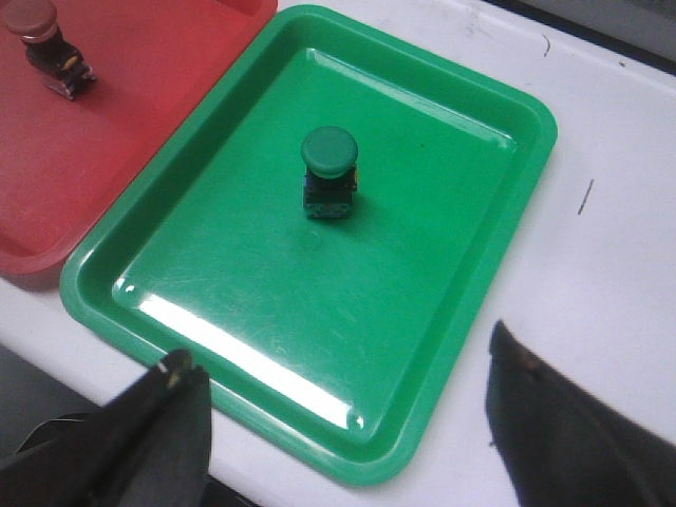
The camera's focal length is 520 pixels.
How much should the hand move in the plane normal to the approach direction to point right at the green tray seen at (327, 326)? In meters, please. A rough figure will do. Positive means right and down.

[-0.01, 0.11]

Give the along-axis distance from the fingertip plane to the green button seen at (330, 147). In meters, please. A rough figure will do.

0.24

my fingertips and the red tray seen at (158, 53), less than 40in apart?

Yes

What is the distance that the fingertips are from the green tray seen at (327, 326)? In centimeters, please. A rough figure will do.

25

